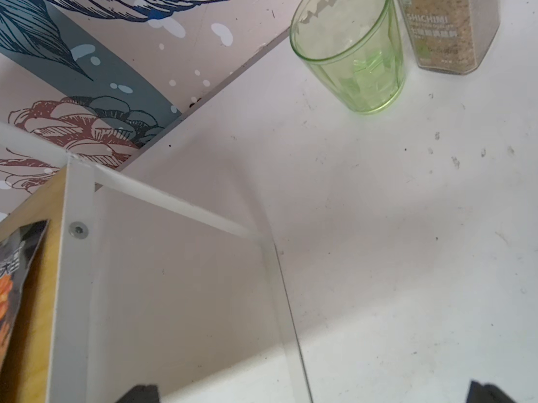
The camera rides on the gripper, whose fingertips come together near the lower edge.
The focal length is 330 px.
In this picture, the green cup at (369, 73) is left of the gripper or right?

Right

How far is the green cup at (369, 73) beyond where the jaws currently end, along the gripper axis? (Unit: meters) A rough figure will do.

About 0.18 m

